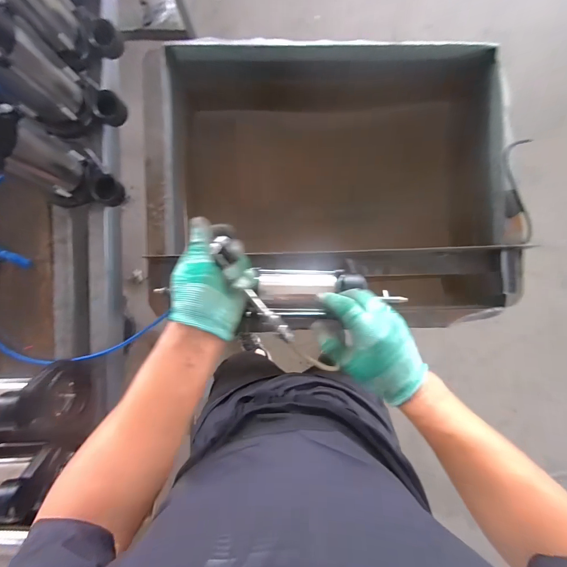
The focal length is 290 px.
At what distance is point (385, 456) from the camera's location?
34.1cm

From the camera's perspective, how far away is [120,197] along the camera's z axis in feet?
1.925

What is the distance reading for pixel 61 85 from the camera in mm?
531

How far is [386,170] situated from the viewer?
2.524 feet

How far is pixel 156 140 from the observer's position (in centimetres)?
60.7

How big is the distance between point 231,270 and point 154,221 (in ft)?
1.085

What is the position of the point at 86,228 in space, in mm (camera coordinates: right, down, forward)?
(-391, -108, 598)

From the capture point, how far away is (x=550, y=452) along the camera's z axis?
1.459 metres

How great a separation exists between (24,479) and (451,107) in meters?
1.056

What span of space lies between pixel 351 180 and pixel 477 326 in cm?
102.2

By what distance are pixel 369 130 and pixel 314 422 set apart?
720 millimetres

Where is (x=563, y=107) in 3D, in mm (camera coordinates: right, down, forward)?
(1408, -881, 1451)

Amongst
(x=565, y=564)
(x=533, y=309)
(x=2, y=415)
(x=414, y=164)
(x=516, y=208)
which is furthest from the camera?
(x=533, y=309)

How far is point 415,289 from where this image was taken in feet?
2.602

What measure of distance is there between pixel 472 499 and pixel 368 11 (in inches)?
78.02

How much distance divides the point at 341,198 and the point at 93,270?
2.090 feet

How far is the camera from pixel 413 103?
26.98 inches

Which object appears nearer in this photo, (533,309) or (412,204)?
(412,204)

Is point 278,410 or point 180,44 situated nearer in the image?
point 278,410

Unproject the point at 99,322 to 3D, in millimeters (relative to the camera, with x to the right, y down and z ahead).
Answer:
(-365, 80, 590)

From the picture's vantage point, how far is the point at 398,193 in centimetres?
76.5

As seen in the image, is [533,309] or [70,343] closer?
[70,343]

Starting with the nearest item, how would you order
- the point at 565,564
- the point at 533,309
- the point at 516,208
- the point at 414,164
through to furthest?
1. the point at 565,564
2. the point at 516,208
3. the point at 414,164
4. the point at 533,309
